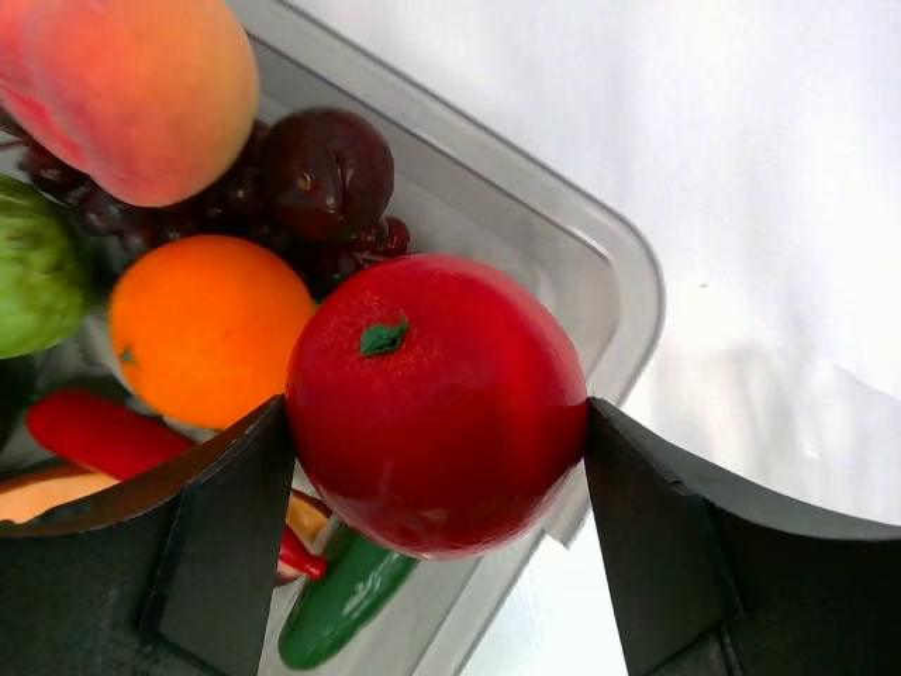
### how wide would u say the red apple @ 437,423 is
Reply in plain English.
It measures about 7.2 centimetres.

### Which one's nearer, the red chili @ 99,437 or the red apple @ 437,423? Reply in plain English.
Going with the red apple.

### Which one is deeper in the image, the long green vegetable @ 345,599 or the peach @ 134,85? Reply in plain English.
The long green vegetable is more distant.

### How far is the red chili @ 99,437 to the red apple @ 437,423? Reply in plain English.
That's roughly 21.1 centimetres.

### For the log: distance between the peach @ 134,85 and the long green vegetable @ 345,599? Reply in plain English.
It's about 22.6 centimetres.

